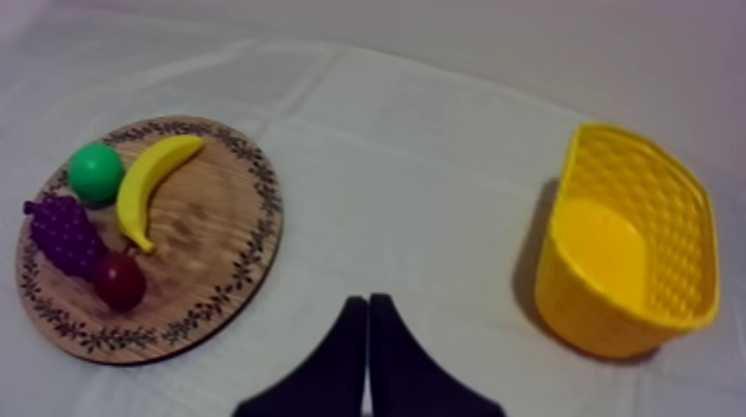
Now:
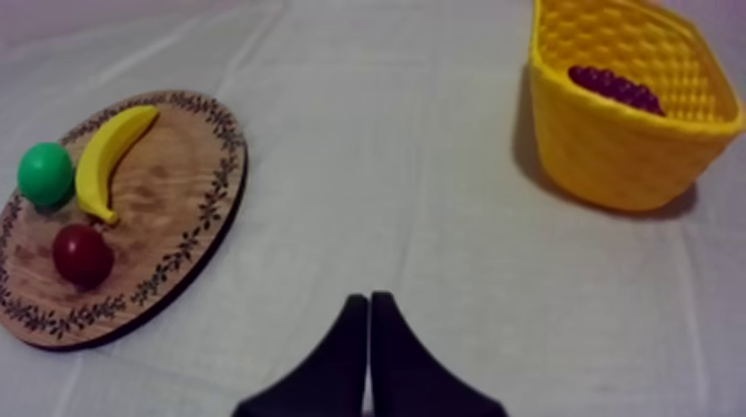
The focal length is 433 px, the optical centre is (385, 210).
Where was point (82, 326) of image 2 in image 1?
[113, 347]
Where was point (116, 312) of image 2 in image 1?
[147, 343]
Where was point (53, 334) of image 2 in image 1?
[84, 346]
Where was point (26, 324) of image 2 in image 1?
[55, 327]
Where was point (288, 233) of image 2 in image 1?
[308, 310]
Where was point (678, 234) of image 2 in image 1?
[631, 379]
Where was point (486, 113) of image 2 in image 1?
[502, 230]
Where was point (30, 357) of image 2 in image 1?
[56, 358]
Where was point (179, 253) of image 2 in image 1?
[211, 305]
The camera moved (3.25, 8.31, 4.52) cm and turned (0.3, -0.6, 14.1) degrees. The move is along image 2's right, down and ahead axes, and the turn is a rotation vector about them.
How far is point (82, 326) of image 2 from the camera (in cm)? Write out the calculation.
Match in image 1: (113, 347)
Lens distortion: too large to triangulate
Depth ≈ 25.2 cm
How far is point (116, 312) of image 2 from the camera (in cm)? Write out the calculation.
Match in image 1: (147, 343)
Lens distortion: too large to triangulate
Depth ≈ 26.1 cm
